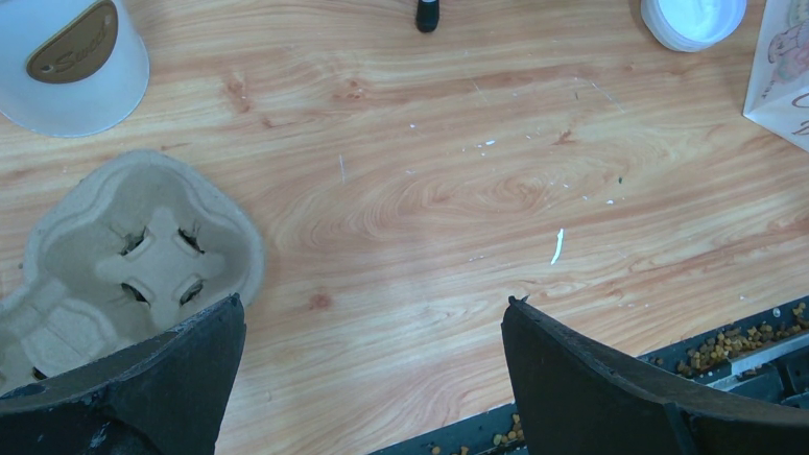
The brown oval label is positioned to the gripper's left.
